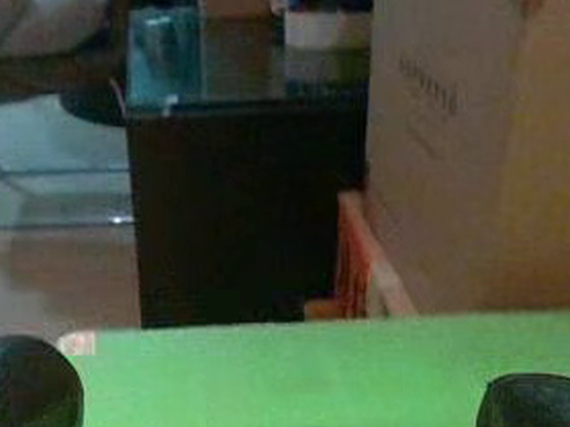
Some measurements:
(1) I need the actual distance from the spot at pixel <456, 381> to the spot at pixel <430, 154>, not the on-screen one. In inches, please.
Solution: Best guess: 10.1 inches.
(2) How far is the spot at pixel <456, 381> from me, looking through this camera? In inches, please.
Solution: 19.0 inches, roughly.
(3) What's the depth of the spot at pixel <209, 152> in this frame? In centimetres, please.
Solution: Its depth is about 90.6 centimetres.
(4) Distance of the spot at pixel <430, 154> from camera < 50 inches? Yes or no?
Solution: yes
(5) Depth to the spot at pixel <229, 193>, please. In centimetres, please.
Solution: 92.6 centimetres or so.
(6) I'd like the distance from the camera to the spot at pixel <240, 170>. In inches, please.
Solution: Looks like 36.2 inches.
